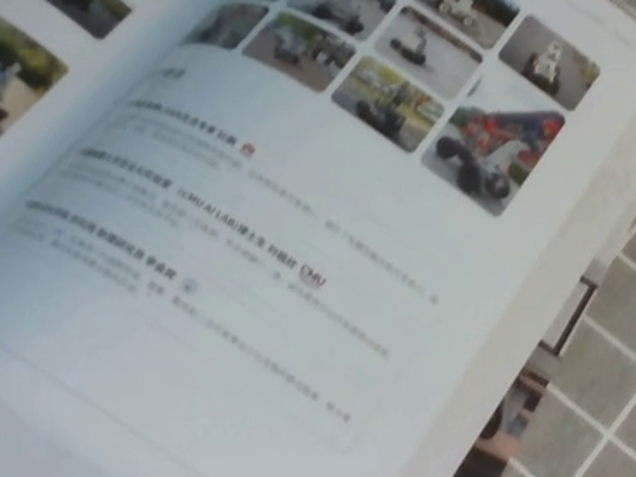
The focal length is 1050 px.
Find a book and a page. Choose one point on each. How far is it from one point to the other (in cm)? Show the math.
Book: at (246, 180), depth ≈ 40.4 cm
Page: at (242, 298), depth ≈ 38.6 cm
Difference across the image ≈ 4.6 cm
Depth difference = 40.4 - 38.6 = 1.8 cm
Straight-line distance = sqrt(difference across the image^2 + depth difference^2) = sqrt(4.6^2 + 1.8^2) = 4.9 cm
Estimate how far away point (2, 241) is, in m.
0.41
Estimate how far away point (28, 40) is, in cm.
45.3
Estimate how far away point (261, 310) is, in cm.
38.5
